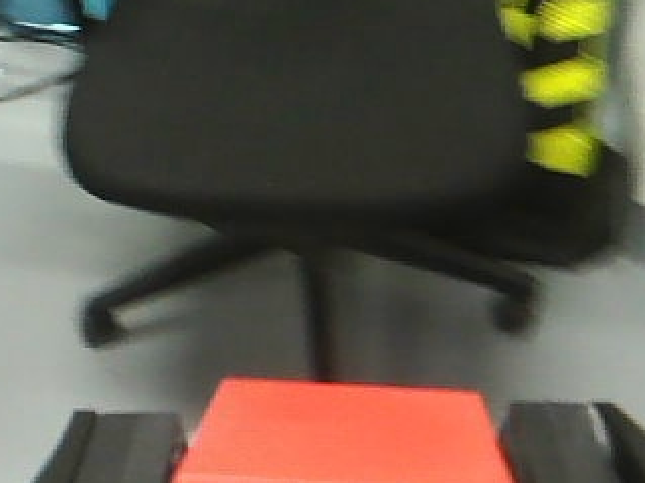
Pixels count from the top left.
- What's the distance to the black office chair near (314, 95) from the camera position? Measure in inches. No need to be exact. Return JSON.
- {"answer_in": 41}
